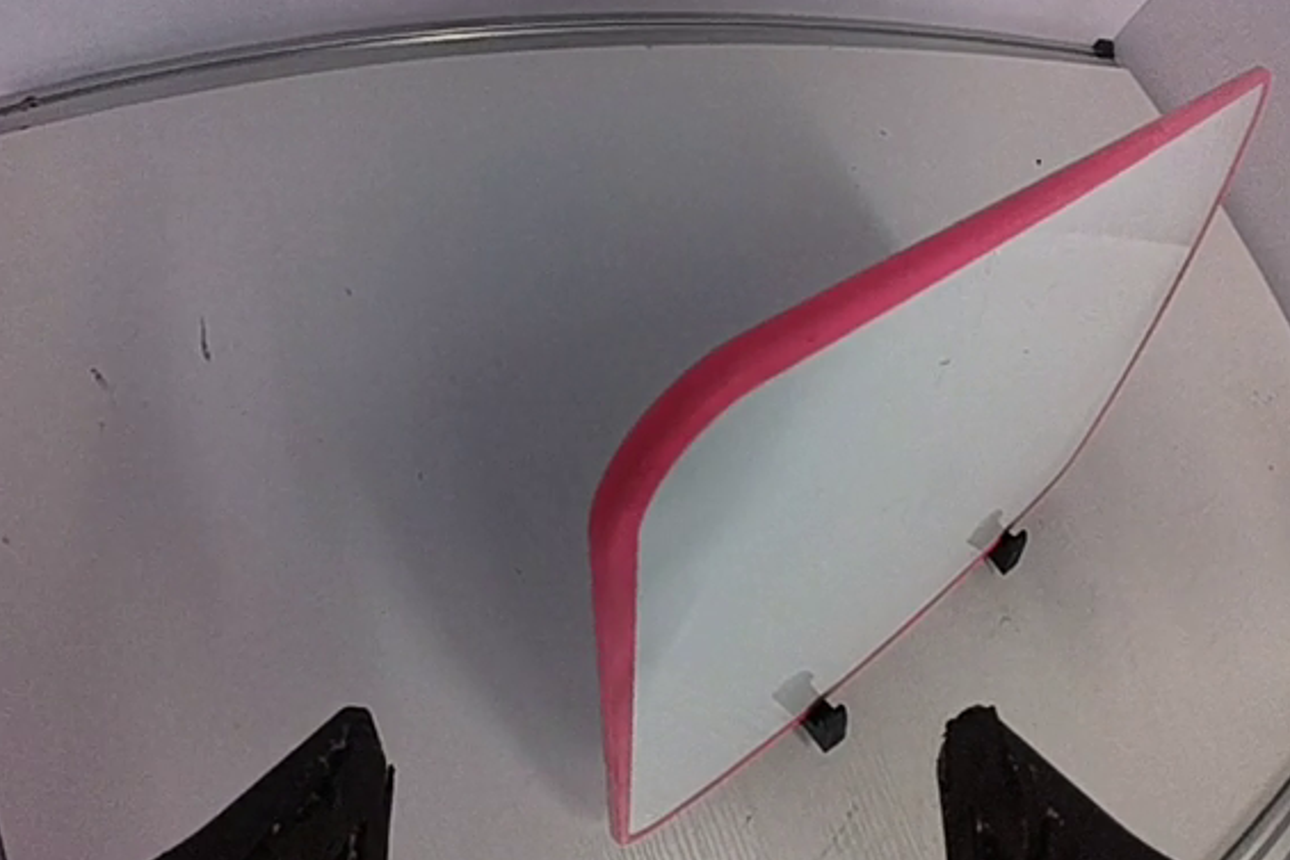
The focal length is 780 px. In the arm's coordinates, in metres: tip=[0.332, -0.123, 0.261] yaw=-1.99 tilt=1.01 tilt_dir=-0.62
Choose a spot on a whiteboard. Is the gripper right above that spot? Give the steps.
Whiteboard: at (841, 459)
Going straight down, the gripper lands at: (502, 759)
Offset right in the image ≈ 0.040 m
Offset up in the image ≈ 0.055 m
Image right, in the arm's axes = (cos(yaw), sin(yaw)) = (cos(-1.99), sin(-1.99)) = (-0.407, -0.913)
Image up, in the arm's axes = (-sin(yaw), cos(yaw)) = (0.913, -0.407)
Move = offset right × image right + offset up × image up = 0.040 × (-0.407, -0.913) + 0.055 × (0.913, -0.407) = (0.034, -0.059) m
Goal = tip + move = (0.332, -0.123) + (0.034, -0.059) = (0.366, -0.182) m
Distance to move = √(0.034² + (-0.059)²) = 0.068 m
Lined up (within 0.02 m)? 0.068 ≥ 0.02, so no
